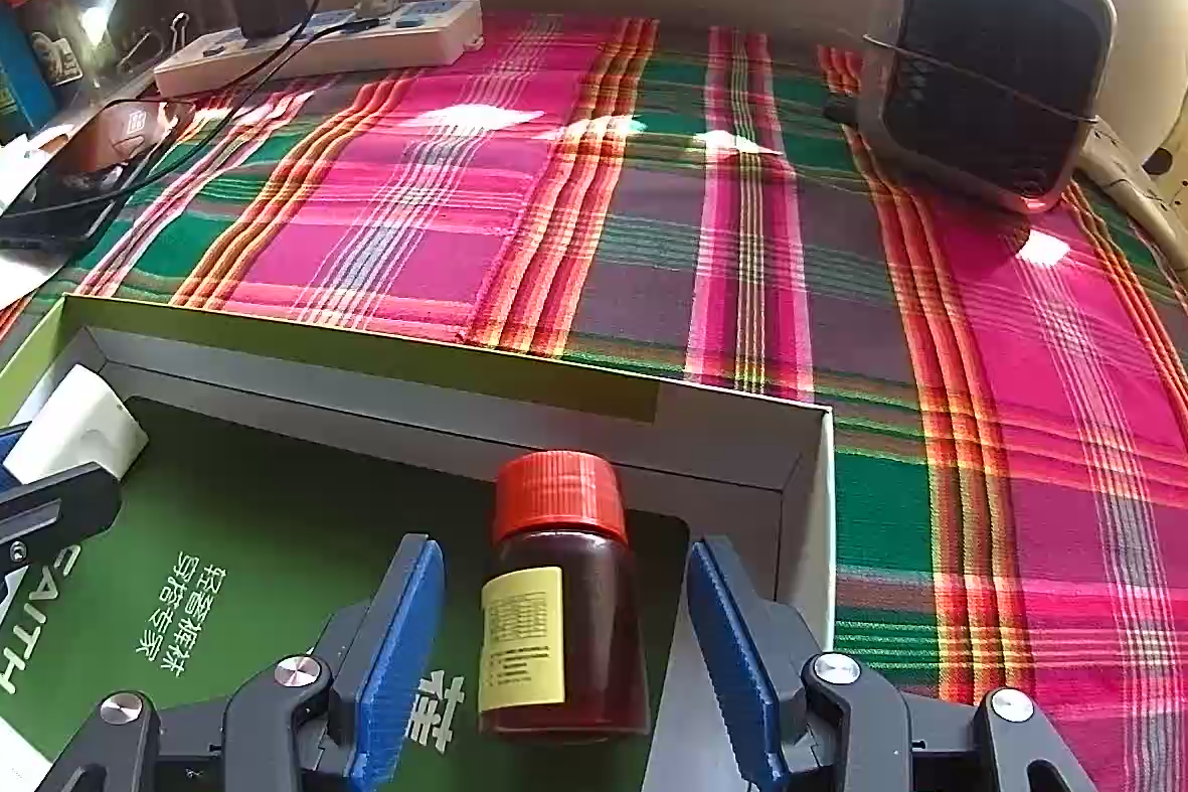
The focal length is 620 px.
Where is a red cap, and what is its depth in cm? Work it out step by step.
Position in the image: (571, 490)
Endpoints: (496, 496), (618, 495)
Size in the image = sqrt((618 - 496)^2 + (496 - 495)^2) = 122 px
Physical size ≈ 2.5 cm
Distance = focal length * physical size / size in the image = 620 * 2.5 / 122 = 12.7 cm
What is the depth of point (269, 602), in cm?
13.6
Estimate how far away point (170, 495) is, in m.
0.155
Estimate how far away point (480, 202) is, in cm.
23.7
